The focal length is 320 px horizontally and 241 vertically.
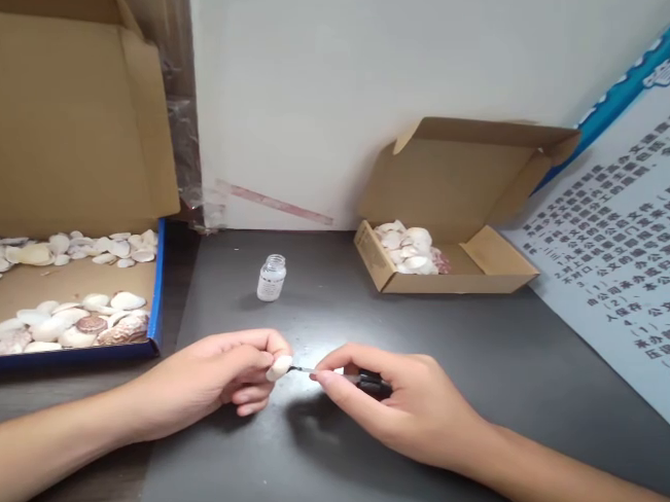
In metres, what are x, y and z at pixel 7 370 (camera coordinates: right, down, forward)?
(-0.251, 0.120, 0.193)

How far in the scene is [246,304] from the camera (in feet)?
1.030

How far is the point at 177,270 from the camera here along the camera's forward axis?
1.084ft

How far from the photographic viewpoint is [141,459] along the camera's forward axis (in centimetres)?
17.0

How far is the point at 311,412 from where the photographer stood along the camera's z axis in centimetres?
22.9

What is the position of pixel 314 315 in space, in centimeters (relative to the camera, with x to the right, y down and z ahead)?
(-2.0, 8.6, 32.5)

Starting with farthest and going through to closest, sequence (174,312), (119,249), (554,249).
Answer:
(554,249) → (119,249) → (174,312)

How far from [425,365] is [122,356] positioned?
22.3 centimetres

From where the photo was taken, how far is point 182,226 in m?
0.397

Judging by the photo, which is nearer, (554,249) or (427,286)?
(427,286)

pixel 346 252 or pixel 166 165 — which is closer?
pixel 166 165

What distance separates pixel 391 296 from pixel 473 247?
0.603 ft

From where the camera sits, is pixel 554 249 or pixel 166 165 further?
pixel 554 249

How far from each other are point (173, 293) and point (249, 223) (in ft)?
0.533

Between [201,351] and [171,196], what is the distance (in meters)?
0.229

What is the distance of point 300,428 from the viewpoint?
215 mm

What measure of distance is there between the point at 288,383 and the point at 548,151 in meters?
0.414

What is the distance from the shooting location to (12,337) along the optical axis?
0.208 m

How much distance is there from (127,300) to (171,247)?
10.9 cm

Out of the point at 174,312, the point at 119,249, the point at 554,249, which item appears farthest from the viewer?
the point at 554,249

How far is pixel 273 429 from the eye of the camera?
0.210m

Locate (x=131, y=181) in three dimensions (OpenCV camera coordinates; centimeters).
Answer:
(-21.0, -9.8, 32.1)

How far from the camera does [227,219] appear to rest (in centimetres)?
39.9
